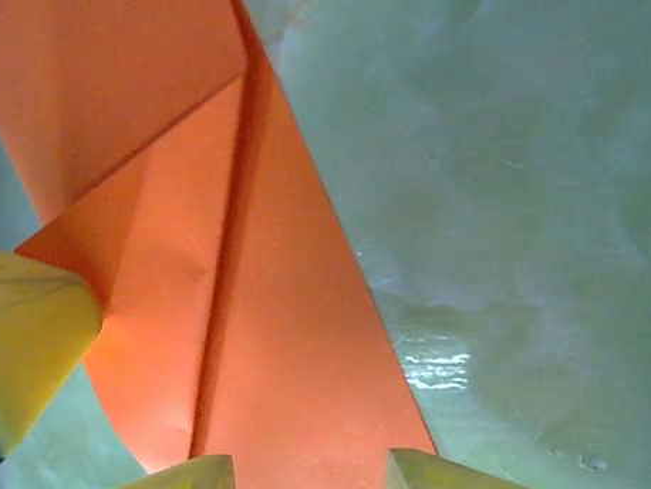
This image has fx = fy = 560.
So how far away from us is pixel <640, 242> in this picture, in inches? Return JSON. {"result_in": 3}
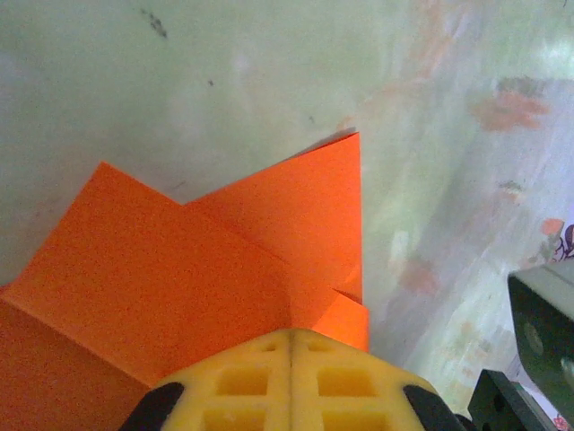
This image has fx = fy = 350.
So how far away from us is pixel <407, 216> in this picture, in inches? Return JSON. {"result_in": 5}
